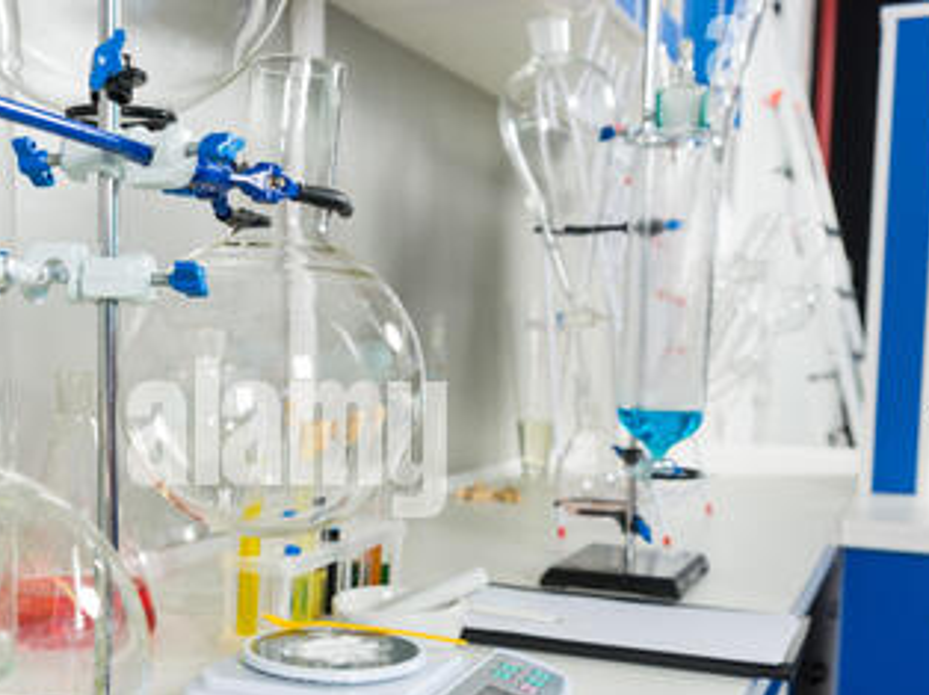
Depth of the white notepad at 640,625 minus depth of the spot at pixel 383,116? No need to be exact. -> -0.6 m
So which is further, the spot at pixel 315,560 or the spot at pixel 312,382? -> the spot at pixel 315,560
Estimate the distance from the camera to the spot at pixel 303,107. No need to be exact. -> 1.0 m
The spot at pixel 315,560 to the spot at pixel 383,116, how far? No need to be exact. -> 0.7 m
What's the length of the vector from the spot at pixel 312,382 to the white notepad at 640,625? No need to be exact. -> 0.4 m
